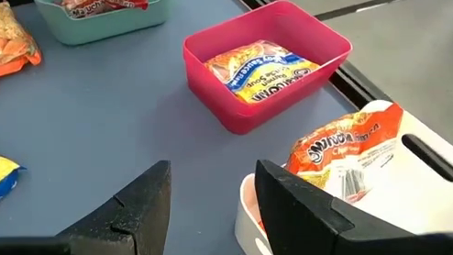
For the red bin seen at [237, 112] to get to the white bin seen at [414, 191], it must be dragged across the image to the right.
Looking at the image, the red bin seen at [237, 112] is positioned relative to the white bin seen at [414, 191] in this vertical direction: up.
